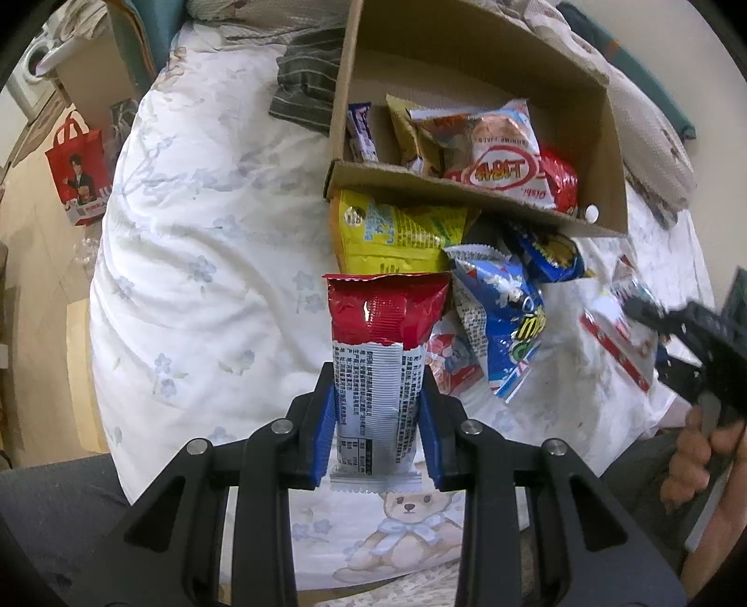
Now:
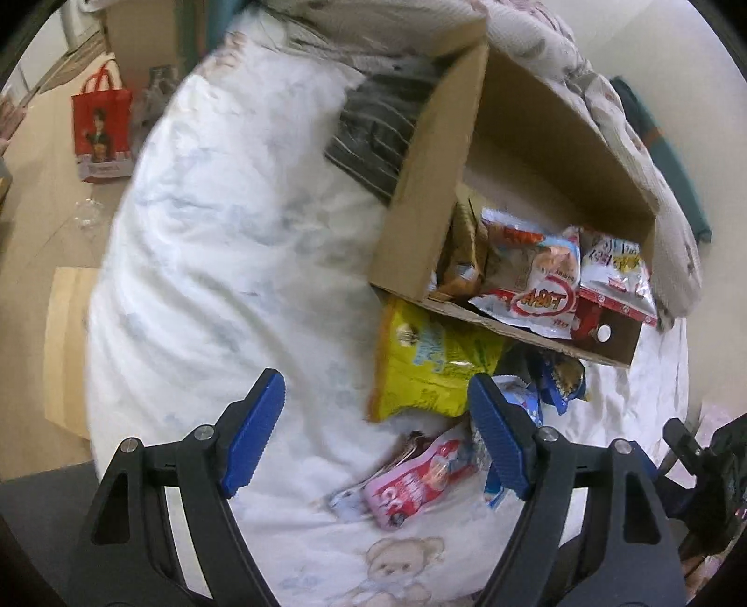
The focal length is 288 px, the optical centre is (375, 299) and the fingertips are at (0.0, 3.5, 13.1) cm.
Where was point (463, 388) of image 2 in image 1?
[428, 260]
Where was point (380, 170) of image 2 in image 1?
[316, 108]
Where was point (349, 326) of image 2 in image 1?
[309, 236]
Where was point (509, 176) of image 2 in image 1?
[442, 84]
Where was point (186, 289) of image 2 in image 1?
[163, 242]
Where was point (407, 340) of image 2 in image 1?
[353, 221]
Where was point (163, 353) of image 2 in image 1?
[149, 301]
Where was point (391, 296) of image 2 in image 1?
[333, 187]
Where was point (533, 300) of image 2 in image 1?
[489, 174]
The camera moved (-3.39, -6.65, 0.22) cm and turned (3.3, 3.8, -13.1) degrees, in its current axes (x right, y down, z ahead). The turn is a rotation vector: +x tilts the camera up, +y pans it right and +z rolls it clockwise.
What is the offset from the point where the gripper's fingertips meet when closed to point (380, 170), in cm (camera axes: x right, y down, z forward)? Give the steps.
In image 1: (316, 108)
Lens distortion: too large to triangulate
Estimated depth ≈ 22.9 cm
Right of the camera ≈ 0.4 cm
Down from the camera ≈ -11.1 cm
From the fingertips = (right, down, depth) - fingertips = (0.4, -11.1, 22.9) - (0.0, 3.5, 13.1) = (0.4, -14.6, 9.8) cm
Between the fingers? no
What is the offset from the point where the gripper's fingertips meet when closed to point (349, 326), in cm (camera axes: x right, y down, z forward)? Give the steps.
In image 1: (309, 236)
Lens distortion: small
Without the rotation = (309, 236) rotated by (-3.3, -3.8, 13.1) degrees = (304, 237)
Disparity in y = 237 - 326 = -89 px
Pixels from centre = 237 - 299 = -62 px
Depth = (focal length * move down - pixels from centre * move ahead) / disparity = (288 * (-6.65) - (-62) * 0.22) / (-89) = (-1915.2 - (-13.64)) / (-89) = -1901.56 / (-89) = 21.4 cm
Right of the camera = (x - centre x) * depth / focal length = (349 - 375) * 21.4 / 288 = -1.9 cm
Down from the camera = (y - centre y) * depth / focal length = (326 - 299) * 21.4 / 288 = 2.0 cm
From the fingertips = (right, down, depth) - fingertips = (-1.9, 2.0, 21.4) - (0.0, 3.5, 13.1) = (-1.9, -1.5, 8.3) cm
Between the fingers? no
